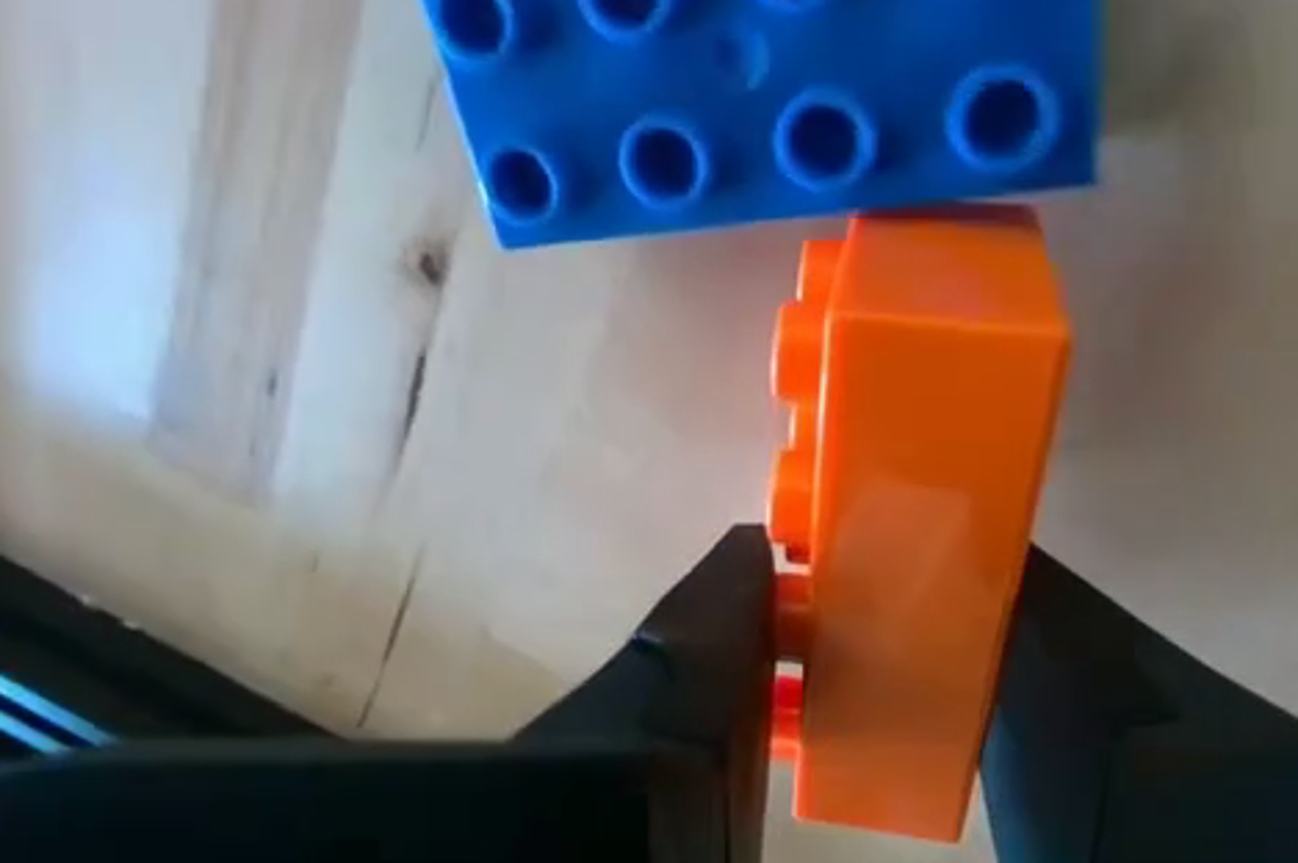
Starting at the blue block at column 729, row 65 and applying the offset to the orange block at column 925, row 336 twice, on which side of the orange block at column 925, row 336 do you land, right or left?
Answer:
Right.
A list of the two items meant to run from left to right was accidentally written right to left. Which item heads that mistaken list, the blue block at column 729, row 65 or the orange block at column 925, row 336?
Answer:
The orange block.
